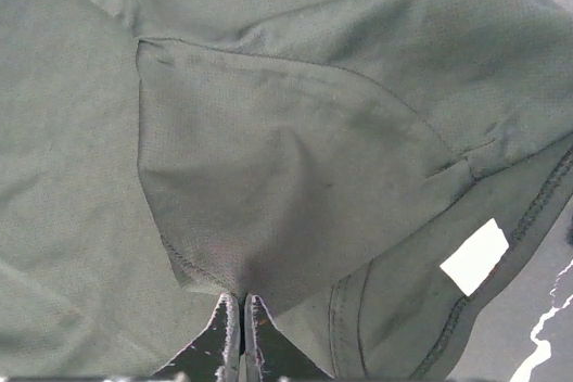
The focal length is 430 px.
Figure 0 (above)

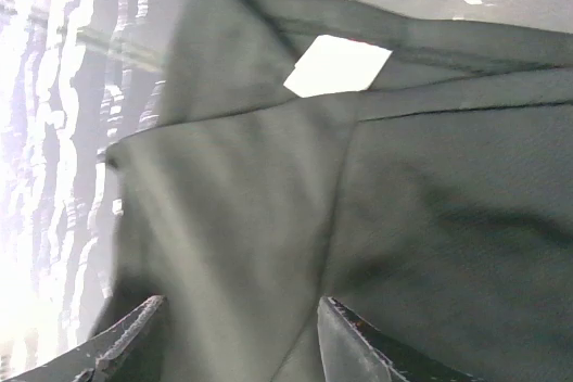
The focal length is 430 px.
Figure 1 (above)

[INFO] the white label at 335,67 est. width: 2 centimetres.
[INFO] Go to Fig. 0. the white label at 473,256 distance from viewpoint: 20 centimetres.
